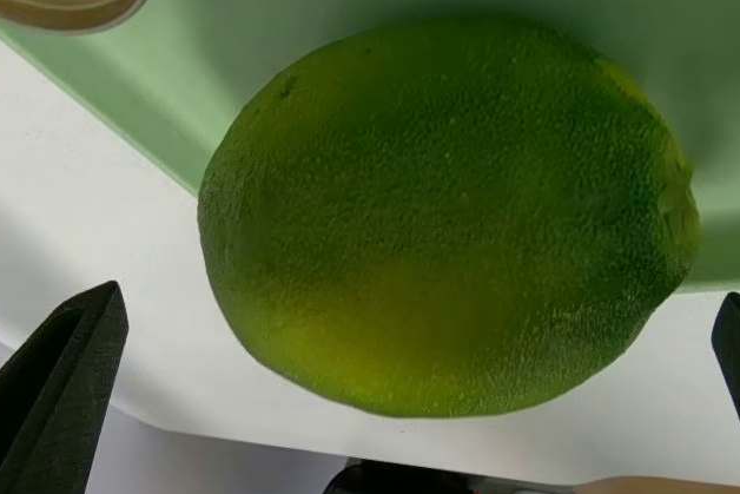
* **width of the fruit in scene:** 7.2 centimetres
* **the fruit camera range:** 9.8 centimetres
